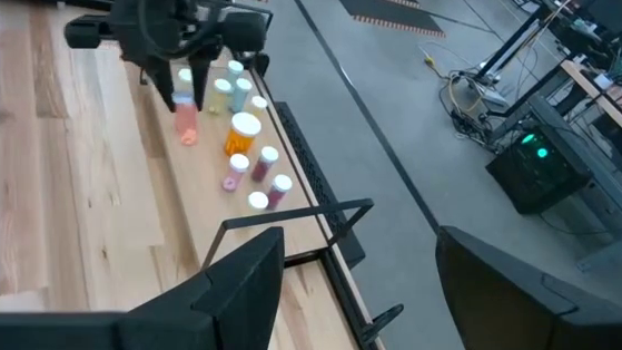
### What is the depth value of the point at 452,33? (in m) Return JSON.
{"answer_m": 4.57}

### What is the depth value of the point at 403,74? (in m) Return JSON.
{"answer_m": 3.34}

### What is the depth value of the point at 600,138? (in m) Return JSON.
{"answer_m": 2.77}

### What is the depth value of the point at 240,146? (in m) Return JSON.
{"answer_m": 0.58}

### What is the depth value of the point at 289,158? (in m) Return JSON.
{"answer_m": 0.67}

